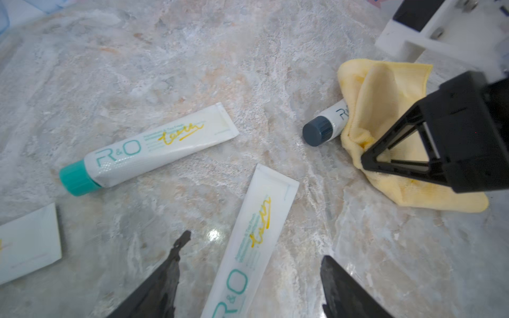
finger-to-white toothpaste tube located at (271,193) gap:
90 millimeters.
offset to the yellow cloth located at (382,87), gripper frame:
Right: 139 millimeters, up: 66 millimeters and forward: 138 millimeters.
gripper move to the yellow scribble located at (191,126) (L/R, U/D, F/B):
Left: 64 millimeters, up: 32 millimeters and forward: 121 millimeters.
